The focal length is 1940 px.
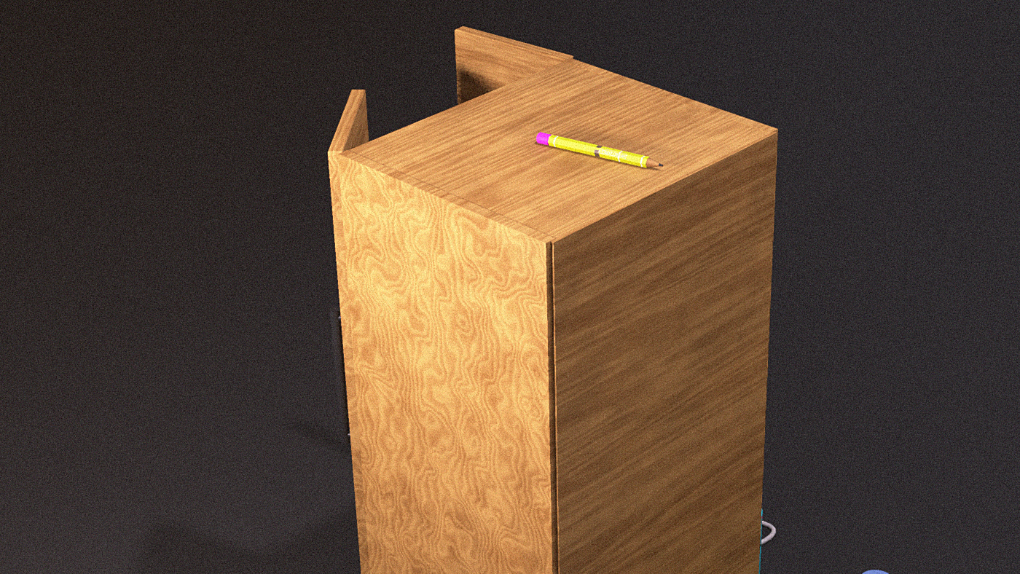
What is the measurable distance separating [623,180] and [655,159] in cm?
5.4

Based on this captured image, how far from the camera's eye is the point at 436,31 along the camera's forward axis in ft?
12.76

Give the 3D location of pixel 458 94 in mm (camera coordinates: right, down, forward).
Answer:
(-57, -213, 2138)

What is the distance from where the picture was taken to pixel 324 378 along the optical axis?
272.2 cm

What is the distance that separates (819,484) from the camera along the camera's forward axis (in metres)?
2.46

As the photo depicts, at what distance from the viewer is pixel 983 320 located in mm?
2814

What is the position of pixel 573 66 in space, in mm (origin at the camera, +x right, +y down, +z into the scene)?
(66, -228, 2001)

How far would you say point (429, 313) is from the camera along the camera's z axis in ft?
5.95

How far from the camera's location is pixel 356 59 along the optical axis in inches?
148.42

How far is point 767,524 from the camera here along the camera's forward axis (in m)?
2.38

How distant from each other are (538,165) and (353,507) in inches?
31.21

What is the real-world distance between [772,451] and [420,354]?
0.82 meters

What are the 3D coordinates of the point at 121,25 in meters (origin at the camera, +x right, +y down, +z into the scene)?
(-0.797, -0.537, 3.969)

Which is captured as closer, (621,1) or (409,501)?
(409,501)

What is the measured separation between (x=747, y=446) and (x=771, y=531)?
15.98 inches

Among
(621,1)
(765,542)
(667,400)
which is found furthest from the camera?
(621,1)

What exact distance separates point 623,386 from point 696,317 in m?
0.11

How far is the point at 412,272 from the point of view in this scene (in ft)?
5.93

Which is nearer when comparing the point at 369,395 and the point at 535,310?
the point at 535,310

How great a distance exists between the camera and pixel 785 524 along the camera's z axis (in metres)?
2.39

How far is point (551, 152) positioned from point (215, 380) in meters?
1.05

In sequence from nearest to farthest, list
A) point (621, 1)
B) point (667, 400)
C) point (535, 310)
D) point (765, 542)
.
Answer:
point (535, 310) → point (667, 400) → point (765, 542) → point (621, 1)
